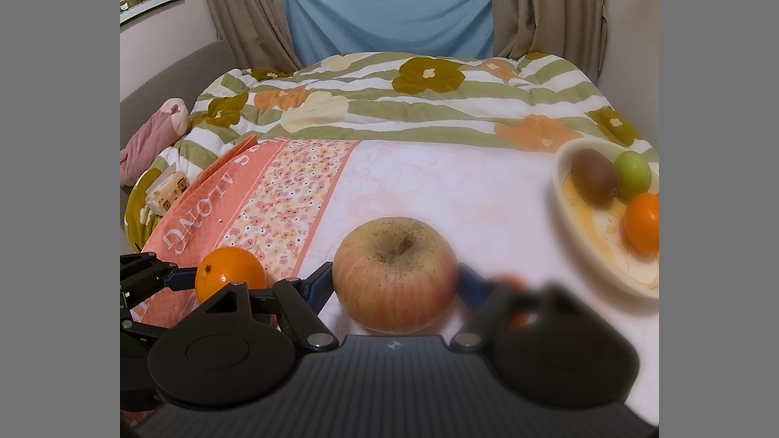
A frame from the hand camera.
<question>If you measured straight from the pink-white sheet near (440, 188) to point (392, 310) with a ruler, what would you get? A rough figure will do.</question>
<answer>~0.15 m</answer>
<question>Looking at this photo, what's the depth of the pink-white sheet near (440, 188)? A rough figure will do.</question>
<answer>~0.23 m</answer>
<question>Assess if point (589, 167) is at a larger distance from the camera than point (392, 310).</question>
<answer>Yes</answer>
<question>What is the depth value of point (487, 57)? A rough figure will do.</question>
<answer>~1.15 m</answer>
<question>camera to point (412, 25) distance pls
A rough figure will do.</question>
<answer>~1.08 m</answer>
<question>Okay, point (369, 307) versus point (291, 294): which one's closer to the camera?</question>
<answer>Point (291, 294)</answer>
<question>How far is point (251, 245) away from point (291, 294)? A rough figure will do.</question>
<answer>~0.17 m</answer>
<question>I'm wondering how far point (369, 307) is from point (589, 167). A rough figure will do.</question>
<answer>~0.23 m</answer>
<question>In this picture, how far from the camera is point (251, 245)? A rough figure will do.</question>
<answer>~0.21 m</answer>
